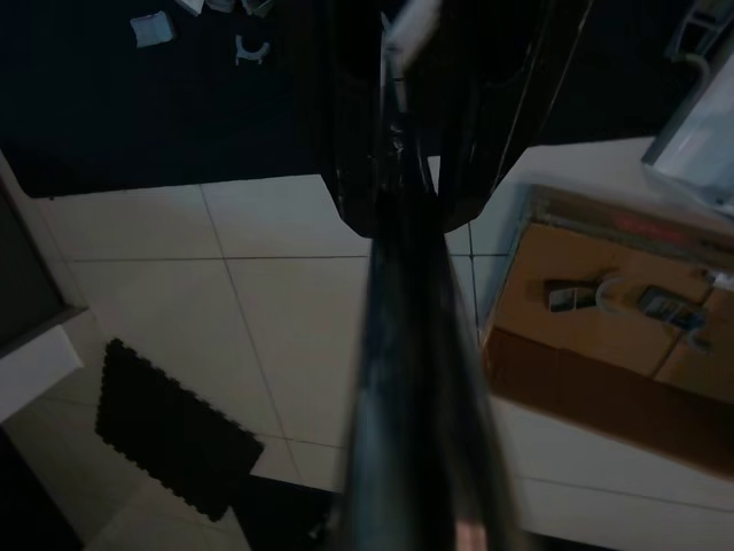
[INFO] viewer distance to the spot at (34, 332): 105.0cm.
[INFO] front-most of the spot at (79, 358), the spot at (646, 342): The spot at (646, 342).
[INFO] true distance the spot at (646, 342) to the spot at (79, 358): 123.7cm.
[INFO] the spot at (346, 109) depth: 6.5cm.
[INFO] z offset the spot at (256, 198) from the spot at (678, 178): 23.6cm.
